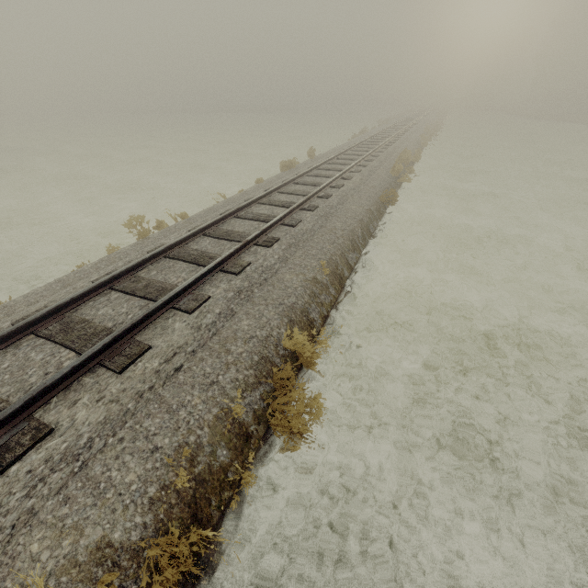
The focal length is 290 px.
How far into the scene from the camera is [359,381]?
5188mm

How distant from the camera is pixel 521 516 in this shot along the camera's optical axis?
3.49 meters

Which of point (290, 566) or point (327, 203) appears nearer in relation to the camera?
point (290, 566)

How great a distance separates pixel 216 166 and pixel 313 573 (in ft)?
74.0

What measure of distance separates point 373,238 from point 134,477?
28.0 feet

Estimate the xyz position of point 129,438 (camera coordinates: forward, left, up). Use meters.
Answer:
(3.38, 1.90, -1.66)

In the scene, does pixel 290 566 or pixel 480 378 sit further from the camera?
pixel 480 378

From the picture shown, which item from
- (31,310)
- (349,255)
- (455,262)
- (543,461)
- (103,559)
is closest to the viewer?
(103,559)

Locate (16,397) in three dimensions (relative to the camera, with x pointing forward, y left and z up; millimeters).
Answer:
(3674, 3473, -1292)

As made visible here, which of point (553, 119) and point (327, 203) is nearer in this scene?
point (327, 203)

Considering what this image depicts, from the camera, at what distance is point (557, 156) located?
73.6 ft

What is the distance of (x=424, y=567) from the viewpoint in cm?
311

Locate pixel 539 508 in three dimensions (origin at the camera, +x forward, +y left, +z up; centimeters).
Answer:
(356, -298, -260)

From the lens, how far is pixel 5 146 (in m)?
27.6

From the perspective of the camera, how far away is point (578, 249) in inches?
382

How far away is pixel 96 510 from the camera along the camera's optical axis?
2793mm

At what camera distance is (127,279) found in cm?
585

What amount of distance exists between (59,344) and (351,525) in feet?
15.5

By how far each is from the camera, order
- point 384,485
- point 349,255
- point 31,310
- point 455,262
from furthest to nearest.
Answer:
point 455,262 → point 349,255 → point 31,310 → point 384,485
